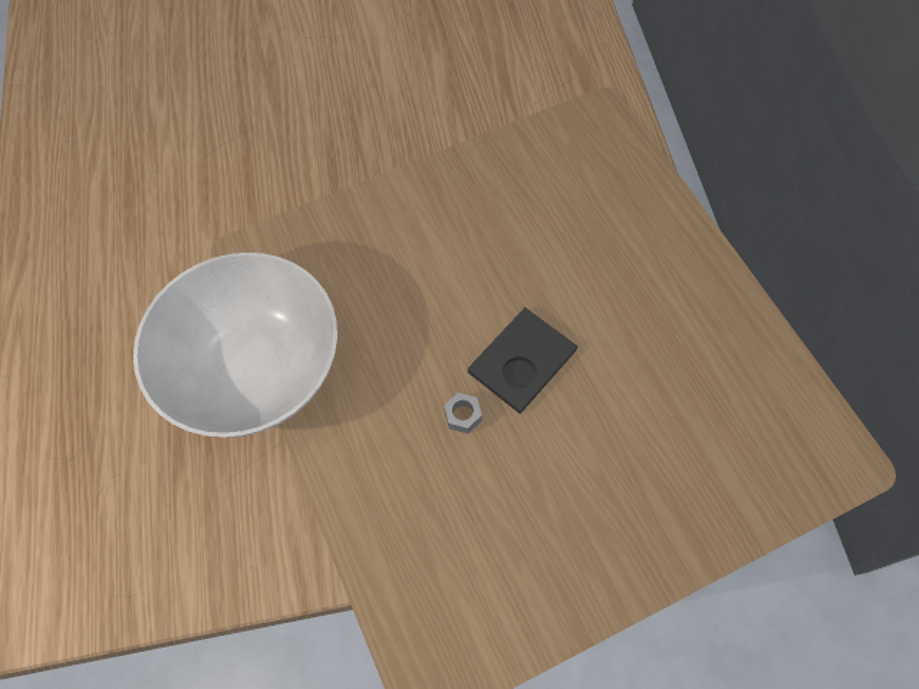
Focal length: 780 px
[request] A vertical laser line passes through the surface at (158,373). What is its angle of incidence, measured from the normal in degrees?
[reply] 62°
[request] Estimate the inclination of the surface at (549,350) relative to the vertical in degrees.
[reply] 90°
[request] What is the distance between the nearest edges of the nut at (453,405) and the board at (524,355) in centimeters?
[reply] 1.5 centimetres
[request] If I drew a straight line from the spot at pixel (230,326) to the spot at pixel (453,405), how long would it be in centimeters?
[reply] 19.4 centimetres
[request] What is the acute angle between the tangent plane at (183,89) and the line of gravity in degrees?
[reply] 90°
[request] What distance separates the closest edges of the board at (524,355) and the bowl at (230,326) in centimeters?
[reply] 10.4 centimetres
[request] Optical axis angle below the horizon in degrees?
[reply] 65°
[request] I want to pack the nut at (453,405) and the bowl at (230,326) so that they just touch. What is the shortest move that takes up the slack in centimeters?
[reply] 9.0 centimetres
